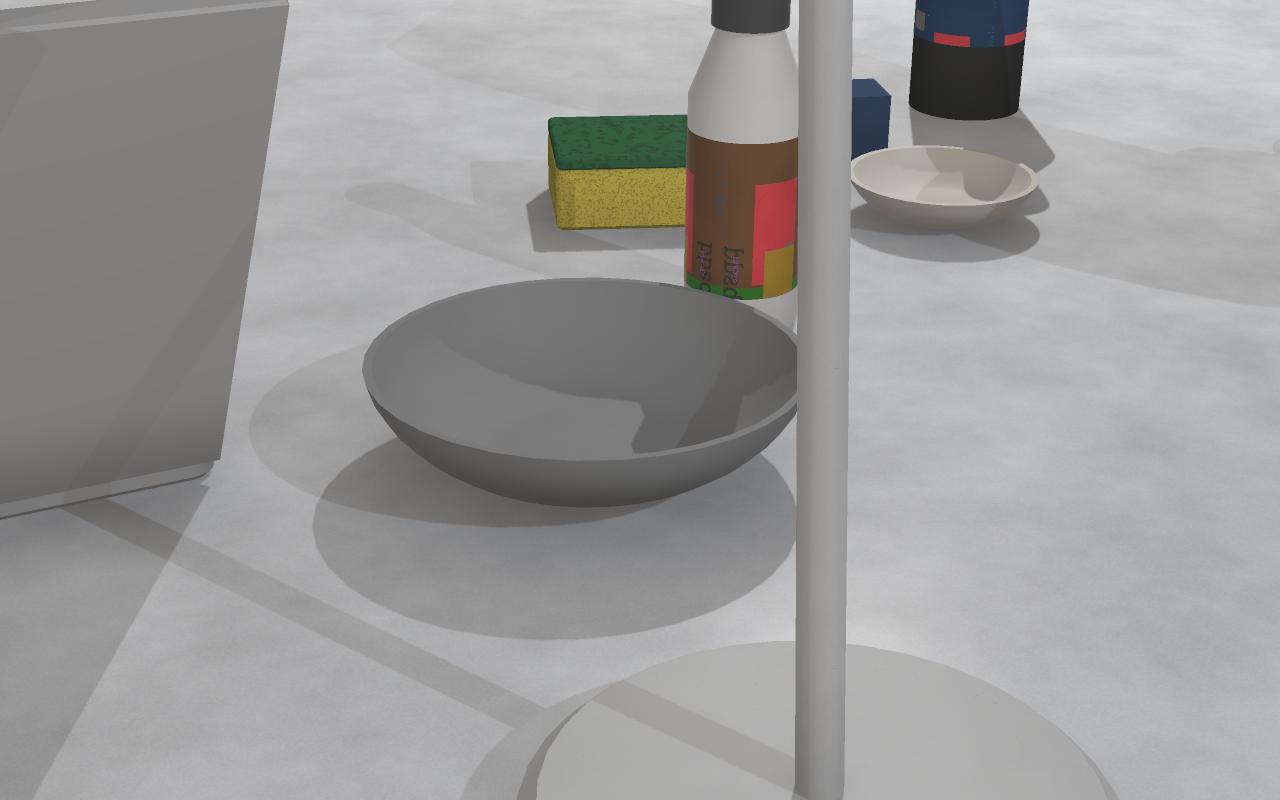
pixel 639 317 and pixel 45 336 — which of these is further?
pixel 639 317

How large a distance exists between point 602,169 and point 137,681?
0.391 m

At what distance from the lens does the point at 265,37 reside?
0.485 meters

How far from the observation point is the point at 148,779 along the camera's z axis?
0.493 metres

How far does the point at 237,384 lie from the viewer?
714 mm

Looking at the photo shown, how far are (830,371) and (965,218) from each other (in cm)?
43.4

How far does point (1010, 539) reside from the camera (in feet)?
2.011

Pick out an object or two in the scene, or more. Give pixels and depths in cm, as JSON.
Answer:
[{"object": "bottle", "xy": [744, 160], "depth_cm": 73.1}]

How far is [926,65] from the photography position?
3.383ft

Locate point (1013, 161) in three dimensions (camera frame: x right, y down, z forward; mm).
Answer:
(175, -112, 901)

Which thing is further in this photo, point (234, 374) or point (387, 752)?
point (234, 374)

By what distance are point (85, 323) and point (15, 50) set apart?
4.55 inches

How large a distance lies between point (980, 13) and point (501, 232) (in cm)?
30.7

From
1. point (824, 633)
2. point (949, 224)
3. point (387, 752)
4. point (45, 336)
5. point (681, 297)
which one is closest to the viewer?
point (824, 633)

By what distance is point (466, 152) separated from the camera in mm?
971

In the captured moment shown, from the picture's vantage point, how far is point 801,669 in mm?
454

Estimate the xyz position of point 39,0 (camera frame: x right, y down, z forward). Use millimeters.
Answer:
(-392, -260, 1253)

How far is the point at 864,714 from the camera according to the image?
49.2 cm
